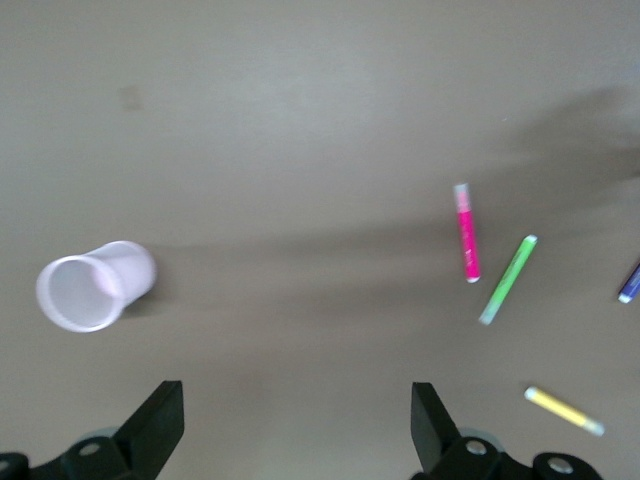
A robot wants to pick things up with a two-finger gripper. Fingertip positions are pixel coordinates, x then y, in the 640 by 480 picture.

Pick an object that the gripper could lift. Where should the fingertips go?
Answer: [[113, 291], [139, 311]]

